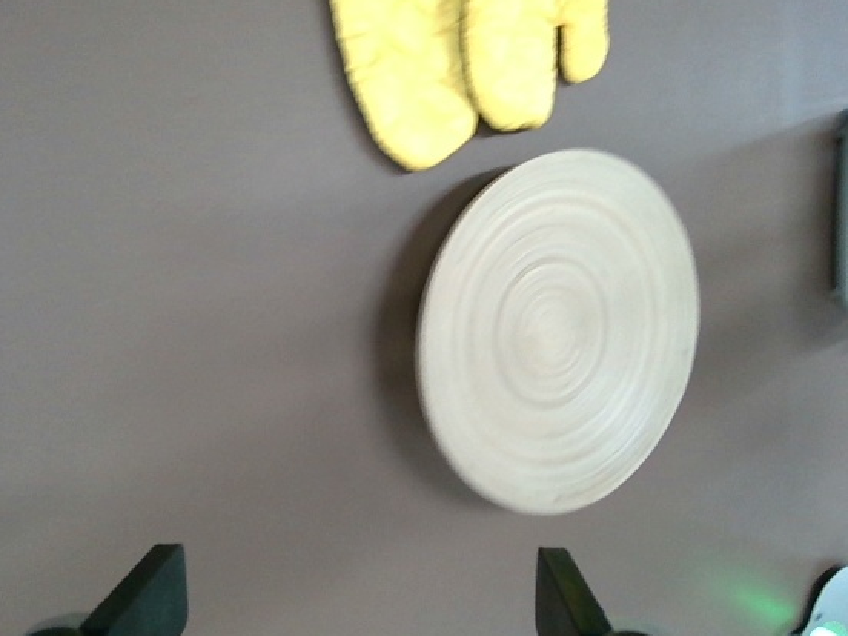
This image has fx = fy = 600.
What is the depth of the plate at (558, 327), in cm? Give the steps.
Actual size ≈ 29.2 cm
Opposite edges: (535, 512), (580, 150)
Apparent size = √((580 − 535)² + (512 − 150)²) = 365 px
Depth = focal length × actual size / apparent size = 600 × 29.2 / 365 = 48.0 cm
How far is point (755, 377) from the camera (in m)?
0.695
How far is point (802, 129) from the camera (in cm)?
66.6
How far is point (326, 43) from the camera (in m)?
0.400
